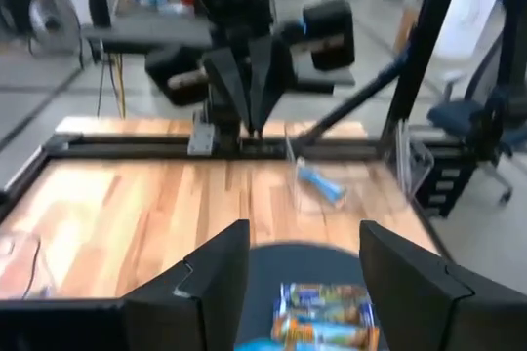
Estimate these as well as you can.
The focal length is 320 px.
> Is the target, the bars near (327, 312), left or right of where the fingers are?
I'm going with right.
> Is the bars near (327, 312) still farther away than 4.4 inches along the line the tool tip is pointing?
yes
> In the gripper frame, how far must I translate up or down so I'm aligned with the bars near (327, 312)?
Jog 9.7 inches down.
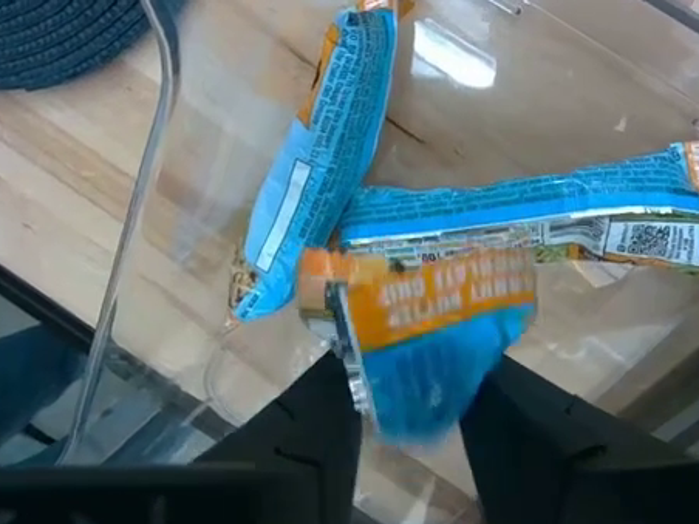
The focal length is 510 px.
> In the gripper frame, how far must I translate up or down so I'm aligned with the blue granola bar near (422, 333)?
Jog 0.7 inches up.
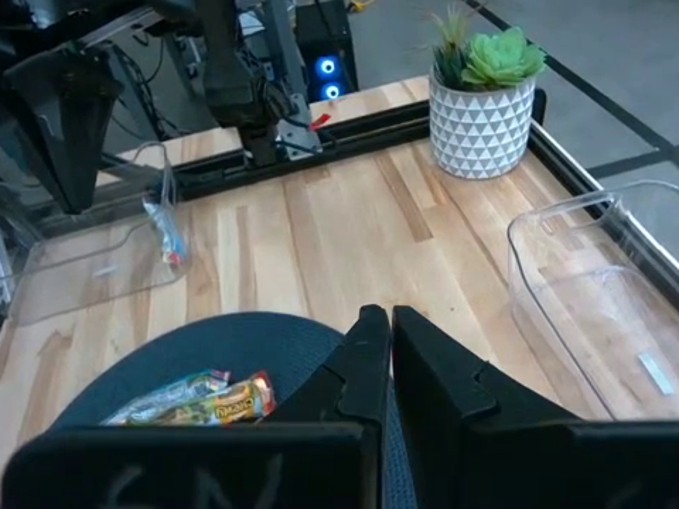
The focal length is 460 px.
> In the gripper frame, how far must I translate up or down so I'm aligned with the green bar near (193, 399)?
Jog 8.1 inches down.
